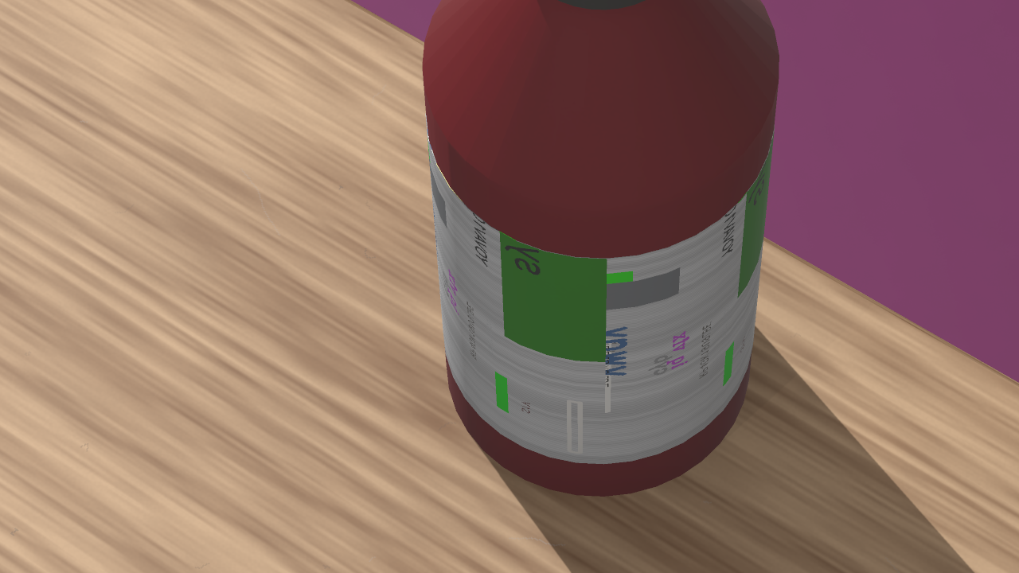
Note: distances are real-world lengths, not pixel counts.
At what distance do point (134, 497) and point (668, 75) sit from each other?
6.80 inches

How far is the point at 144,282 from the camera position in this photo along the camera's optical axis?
654mm

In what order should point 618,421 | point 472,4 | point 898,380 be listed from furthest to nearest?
point 898,380, point 618,421, point 472,4

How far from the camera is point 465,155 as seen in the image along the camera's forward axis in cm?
53.4

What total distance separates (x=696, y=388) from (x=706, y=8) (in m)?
0.102

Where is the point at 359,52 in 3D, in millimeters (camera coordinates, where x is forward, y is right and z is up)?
(685, -35, 54)

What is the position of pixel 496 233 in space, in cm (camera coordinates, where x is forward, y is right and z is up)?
(54.7, -0.2, 1.0)

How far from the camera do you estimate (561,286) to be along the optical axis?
0.553m

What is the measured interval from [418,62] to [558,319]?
13.7 cm

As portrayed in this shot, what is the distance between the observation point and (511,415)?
60.6 cm

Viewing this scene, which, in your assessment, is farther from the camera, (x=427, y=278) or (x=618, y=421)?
(x=427, y=278)

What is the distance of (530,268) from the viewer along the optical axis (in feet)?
1.807

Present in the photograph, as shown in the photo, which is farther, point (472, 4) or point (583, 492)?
point (583, 492)

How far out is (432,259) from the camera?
0.656 meters

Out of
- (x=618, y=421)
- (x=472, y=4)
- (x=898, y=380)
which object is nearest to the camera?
(x=472, y=4)

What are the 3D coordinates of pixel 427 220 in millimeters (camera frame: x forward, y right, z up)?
(661, -18, 15)

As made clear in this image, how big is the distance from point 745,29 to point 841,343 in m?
0.126

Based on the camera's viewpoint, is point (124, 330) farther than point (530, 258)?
Yes

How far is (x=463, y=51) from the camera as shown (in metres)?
0.532

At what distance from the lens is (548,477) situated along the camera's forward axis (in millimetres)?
621

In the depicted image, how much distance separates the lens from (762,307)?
0.648m

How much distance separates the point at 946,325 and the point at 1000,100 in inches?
5.60
